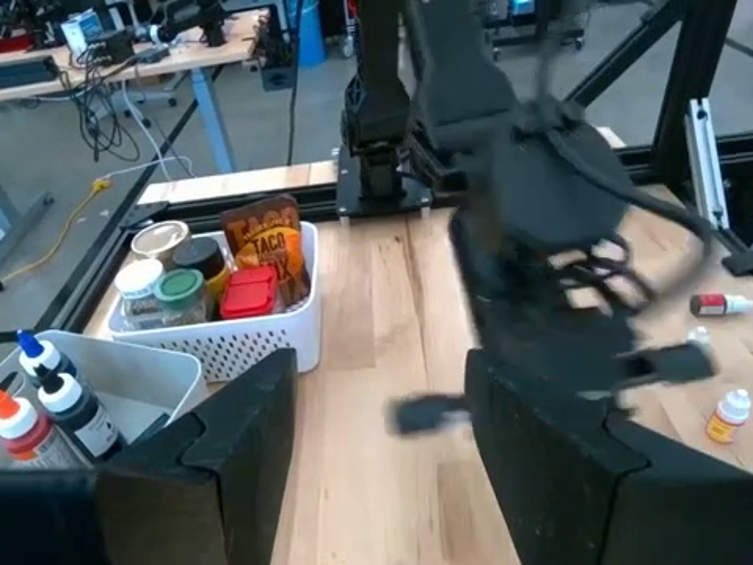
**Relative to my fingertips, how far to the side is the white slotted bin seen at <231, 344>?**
10.7 cm left

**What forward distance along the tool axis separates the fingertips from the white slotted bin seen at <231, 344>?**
31.4 cm

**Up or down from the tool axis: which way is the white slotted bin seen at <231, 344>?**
down

